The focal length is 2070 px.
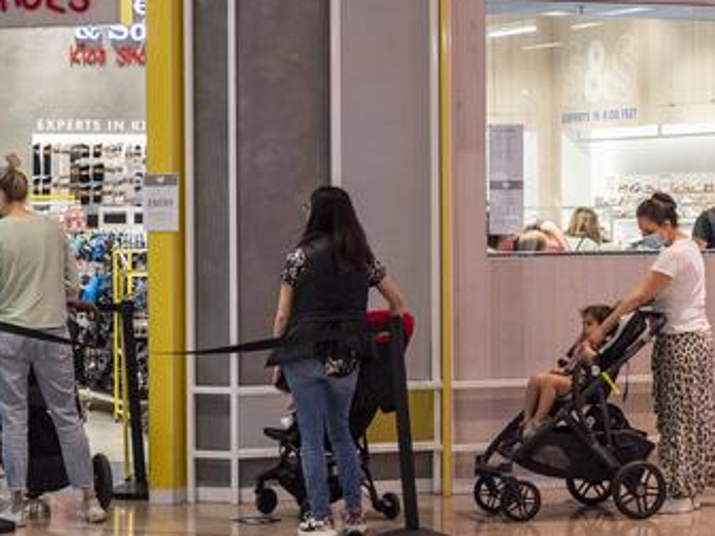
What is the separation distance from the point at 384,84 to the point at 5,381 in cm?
253

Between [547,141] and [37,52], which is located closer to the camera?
[547,141]

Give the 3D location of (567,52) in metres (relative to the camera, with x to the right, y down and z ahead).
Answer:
(1.17, -1.21, 11.52)

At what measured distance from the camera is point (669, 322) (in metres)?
10.3

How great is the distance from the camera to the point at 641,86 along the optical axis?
12.0 meters

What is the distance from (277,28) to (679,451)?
300cm

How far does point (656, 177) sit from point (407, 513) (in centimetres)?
341

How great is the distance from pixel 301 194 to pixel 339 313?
1.65 metres

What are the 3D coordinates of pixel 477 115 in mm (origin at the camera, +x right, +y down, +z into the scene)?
(648, -821, 11123)

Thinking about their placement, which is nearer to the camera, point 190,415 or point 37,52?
point 190,415

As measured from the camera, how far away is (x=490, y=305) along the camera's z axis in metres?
11.1

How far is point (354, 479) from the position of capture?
9.49m

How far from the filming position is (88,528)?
9.98 metres

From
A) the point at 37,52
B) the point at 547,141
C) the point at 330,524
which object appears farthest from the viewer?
the point at 37,52

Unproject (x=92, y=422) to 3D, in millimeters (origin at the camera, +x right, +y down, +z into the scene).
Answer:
(-1846, 1075, 14469)

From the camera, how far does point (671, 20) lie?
38.7 feet

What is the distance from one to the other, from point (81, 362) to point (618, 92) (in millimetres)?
4889

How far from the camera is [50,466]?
10.3 metres

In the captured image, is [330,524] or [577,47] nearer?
[330,524]

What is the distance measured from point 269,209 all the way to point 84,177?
613 centimetres

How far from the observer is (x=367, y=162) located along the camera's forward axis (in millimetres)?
10843

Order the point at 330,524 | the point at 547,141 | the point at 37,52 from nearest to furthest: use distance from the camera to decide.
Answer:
the point at 330,524 → the point at 547,141 → the point at 37,52

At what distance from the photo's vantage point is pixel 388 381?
9.75m
